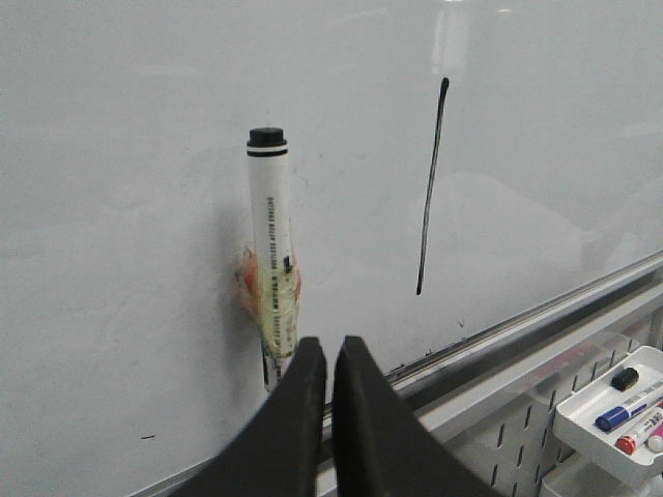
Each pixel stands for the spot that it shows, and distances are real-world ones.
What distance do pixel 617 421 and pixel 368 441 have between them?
0.517 meters

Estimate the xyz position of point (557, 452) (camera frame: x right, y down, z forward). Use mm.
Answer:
(230, 229, 525)

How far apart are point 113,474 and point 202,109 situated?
0.151 meters

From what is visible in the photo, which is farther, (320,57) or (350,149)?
(350,149)

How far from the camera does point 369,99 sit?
24.2cm

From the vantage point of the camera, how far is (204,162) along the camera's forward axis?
19.8 cm

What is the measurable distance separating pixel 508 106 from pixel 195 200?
0.203 metres

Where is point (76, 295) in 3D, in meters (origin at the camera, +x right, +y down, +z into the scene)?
(-0.090, 0.024, 0.182)

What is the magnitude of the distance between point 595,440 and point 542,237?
21.4cm

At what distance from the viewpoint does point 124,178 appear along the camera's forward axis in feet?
0.597

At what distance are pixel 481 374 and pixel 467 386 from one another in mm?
14

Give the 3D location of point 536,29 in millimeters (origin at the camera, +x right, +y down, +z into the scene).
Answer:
(121, -118, 306)

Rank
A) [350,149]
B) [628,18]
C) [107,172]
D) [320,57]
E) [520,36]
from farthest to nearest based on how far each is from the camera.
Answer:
[628,18] > [520,36] > [350,149] > [320,57] > [107,172]

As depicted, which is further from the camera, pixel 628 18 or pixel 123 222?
pixel 628 18

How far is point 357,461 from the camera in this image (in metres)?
0.072

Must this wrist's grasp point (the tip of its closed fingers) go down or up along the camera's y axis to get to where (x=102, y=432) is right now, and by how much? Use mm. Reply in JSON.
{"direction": "down", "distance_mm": 47}

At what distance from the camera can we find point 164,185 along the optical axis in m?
0.191

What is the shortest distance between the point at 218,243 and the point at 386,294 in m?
0.112

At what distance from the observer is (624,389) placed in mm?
543

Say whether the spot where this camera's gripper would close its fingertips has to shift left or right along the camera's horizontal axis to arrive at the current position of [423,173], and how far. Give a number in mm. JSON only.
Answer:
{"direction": "right", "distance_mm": 50}

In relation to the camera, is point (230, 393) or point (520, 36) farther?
point (520, 36)

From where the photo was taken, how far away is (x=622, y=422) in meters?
0.489

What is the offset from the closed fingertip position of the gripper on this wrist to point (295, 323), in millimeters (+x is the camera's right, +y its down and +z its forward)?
(-15, 8, 100)

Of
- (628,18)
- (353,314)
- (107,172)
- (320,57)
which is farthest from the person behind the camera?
(628,18)

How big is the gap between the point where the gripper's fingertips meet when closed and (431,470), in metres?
0.051

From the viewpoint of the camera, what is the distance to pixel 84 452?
0.199 metres

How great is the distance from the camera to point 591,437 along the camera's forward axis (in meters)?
0.459
